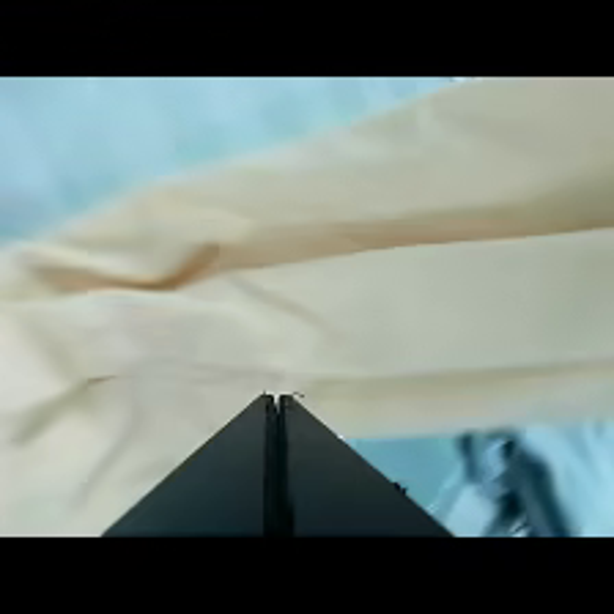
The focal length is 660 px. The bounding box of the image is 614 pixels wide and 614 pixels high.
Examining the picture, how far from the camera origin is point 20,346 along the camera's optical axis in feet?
1.00

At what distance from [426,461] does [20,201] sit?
37.0cm

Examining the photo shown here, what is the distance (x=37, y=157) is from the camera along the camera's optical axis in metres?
0.31

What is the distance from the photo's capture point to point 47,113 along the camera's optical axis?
310 mm

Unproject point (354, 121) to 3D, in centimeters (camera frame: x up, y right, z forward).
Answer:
(13.9, 4.9, 46.7)

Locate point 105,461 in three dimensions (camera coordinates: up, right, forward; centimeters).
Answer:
(-7.3, -9.1, 33.1)

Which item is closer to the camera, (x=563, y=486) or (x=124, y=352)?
(x=124, y=352)

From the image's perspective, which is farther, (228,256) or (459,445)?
(459,445)

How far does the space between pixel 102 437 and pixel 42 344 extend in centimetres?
5.6

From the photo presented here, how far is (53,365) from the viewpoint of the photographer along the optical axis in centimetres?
31.6

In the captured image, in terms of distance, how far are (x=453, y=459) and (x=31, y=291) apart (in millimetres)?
385

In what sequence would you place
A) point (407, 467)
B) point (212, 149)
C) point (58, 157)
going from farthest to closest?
point (407, 467) > point (212, 149) > point (58, 157)

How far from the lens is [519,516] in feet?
2.00

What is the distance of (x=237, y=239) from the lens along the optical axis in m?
0.39

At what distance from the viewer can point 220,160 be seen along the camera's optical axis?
0.39 m

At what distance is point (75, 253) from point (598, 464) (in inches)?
20.98

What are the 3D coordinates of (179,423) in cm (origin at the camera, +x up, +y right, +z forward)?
(-5.9, -5.9, 36.7)

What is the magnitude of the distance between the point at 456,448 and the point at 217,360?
0.27 metres

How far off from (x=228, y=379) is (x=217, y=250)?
0.08m

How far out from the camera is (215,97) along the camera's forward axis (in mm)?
386

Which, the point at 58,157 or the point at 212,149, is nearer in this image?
the point at 58,157

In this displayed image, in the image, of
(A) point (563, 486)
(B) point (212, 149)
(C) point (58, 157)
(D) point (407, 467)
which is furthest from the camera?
(A) point (563, 486)

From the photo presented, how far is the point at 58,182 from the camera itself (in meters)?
0.32
